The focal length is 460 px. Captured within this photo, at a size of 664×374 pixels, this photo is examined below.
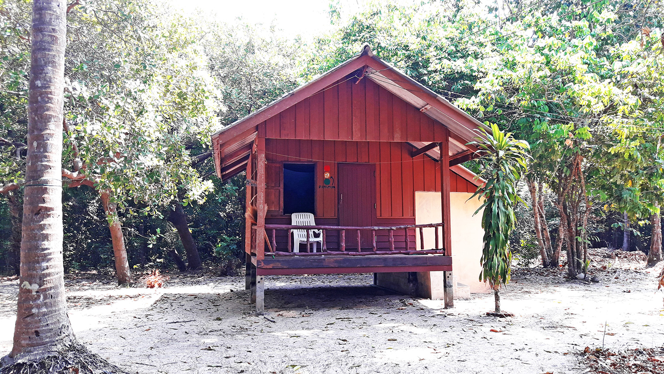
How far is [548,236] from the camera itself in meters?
16.1

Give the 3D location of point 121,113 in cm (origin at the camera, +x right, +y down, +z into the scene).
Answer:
(-437, -152, 943)

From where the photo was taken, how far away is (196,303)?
10.3 m

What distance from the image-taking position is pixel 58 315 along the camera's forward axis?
4.57 meters

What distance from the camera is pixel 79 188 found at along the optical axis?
17.0m

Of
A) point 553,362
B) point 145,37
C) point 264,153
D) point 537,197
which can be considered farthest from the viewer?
point 537,197

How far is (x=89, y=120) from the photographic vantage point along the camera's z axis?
9.10m

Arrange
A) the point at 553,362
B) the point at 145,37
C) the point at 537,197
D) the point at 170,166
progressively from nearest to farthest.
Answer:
the point at 553,362 < the point at 145,37 < the point at 170,166 < the point at 537,197

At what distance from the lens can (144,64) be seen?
10438 millimetres

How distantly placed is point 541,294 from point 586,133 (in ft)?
13.2

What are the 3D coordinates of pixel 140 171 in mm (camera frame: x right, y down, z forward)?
(-4318, -354, 10273)

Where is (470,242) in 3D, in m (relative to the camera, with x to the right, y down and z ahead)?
(3.42, 1.36, 11.27)

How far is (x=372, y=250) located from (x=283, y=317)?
3.26 meters

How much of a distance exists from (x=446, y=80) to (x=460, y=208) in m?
5.16

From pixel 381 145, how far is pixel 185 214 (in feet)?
36.1

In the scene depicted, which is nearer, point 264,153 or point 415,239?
point 264,153

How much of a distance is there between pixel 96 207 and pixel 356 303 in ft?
43.5

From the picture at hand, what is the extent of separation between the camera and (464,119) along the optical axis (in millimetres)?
8695

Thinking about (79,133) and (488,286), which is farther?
(488,286)

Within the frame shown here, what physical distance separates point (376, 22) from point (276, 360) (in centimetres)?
1353

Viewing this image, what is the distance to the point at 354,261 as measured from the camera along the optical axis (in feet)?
28.3

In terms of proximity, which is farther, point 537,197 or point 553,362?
point 537,197

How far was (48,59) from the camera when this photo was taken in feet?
15.6
